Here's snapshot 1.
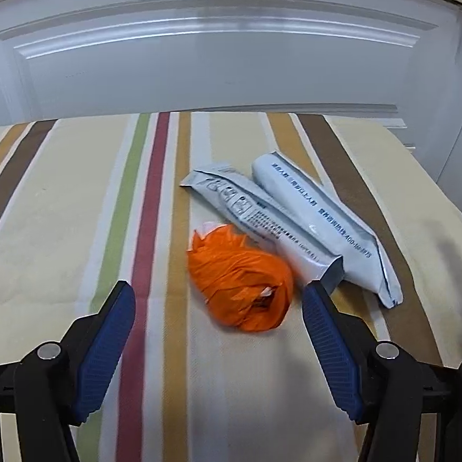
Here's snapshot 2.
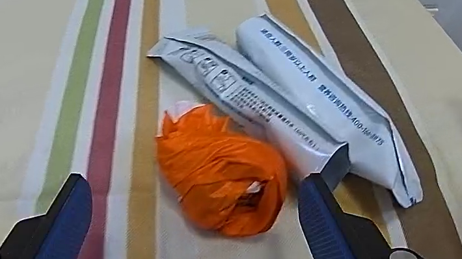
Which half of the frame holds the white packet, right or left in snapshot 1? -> right
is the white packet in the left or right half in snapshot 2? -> right
